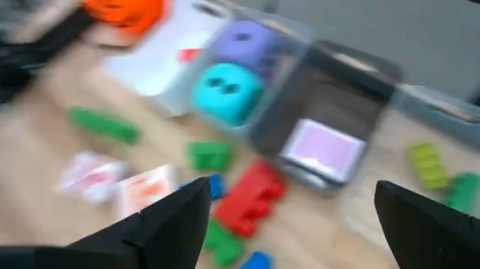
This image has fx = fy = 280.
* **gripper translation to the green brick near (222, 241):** 6.9 cm to the left, 18.7 cm down, 19.3 cm forward.
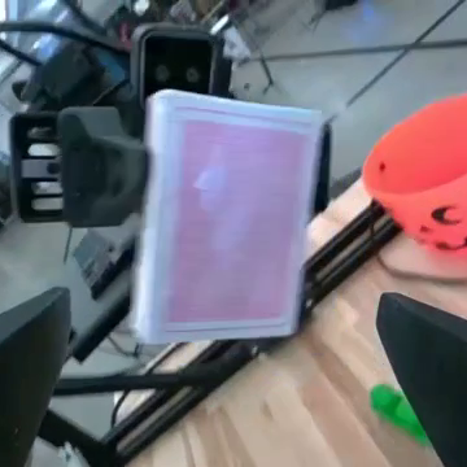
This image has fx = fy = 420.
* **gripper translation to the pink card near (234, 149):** 0.6 cm to the right, 3.2 cm up, 5.3 cm forward.
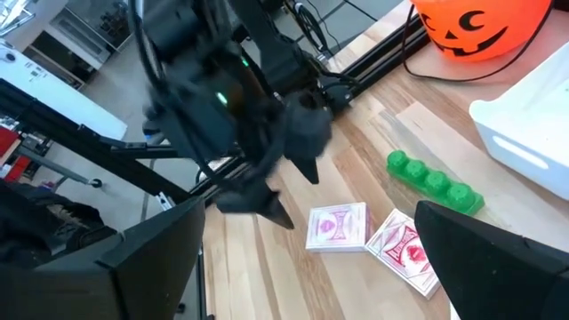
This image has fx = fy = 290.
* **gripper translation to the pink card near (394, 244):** 12.5 cm to the right, 16.8 cm down, 20.4 cm forward.
